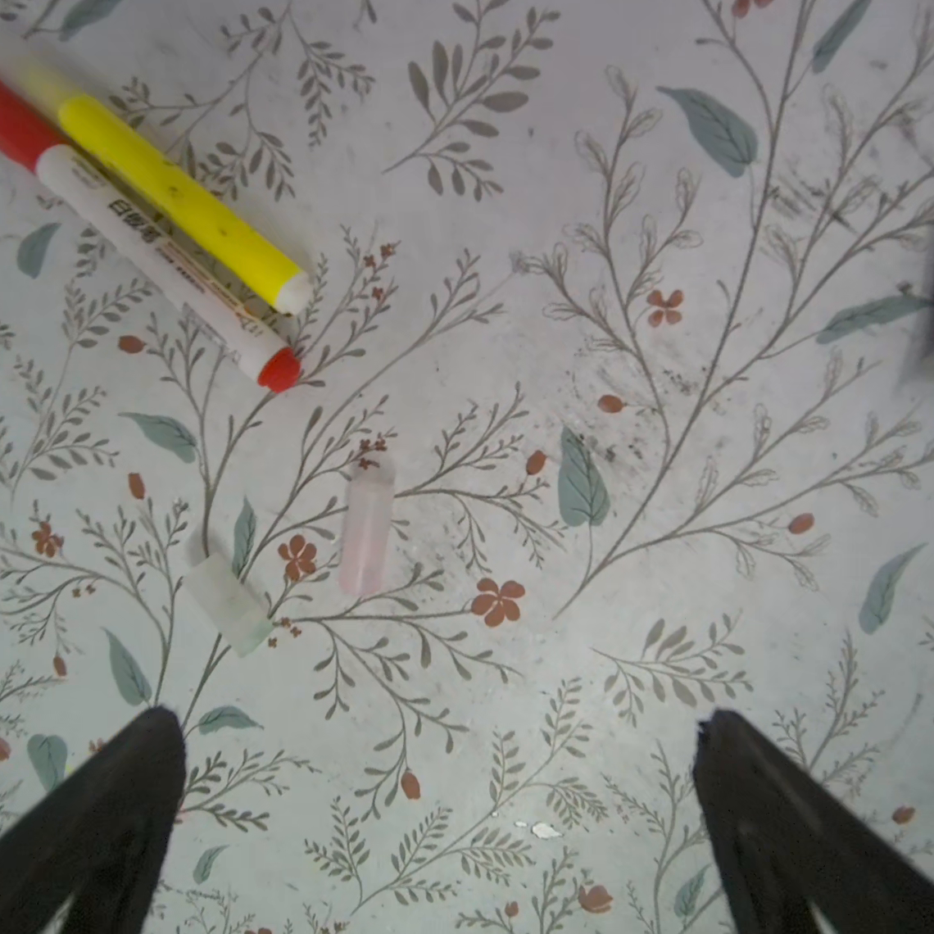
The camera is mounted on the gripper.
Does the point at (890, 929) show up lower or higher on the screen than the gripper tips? lower
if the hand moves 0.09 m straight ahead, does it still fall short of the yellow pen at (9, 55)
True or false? true
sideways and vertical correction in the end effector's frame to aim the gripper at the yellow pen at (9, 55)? left by 150 mm / up by 111 mm
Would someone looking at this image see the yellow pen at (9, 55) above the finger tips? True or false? true
